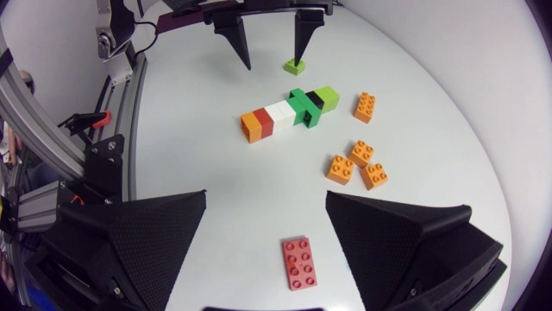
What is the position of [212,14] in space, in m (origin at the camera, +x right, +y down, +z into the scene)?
(-0.069, -0.161, 0.196)

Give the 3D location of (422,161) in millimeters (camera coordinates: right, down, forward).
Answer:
(296, 30, 293)

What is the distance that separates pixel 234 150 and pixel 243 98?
0.363 ft

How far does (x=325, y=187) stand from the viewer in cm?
26.1

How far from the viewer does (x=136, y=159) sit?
0.26 m

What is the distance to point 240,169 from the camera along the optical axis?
0.880 feet

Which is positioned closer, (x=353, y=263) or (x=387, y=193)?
(x=353, y=263)

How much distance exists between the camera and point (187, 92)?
347 millimetres

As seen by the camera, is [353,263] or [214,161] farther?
[214,161]

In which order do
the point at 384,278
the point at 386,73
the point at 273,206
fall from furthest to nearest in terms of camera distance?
the point at 386,73, the point at 273,206, the point at 384,278

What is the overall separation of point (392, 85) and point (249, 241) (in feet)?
1.55

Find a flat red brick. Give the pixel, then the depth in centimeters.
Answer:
(299,263), 19.6 centimeters

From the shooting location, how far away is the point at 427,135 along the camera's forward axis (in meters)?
0.33

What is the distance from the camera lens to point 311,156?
0.29m

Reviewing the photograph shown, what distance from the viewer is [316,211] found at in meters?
0.24

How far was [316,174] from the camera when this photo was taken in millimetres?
271

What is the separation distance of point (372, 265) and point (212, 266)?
0.649 ft

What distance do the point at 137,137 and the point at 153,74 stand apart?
7.16 inches
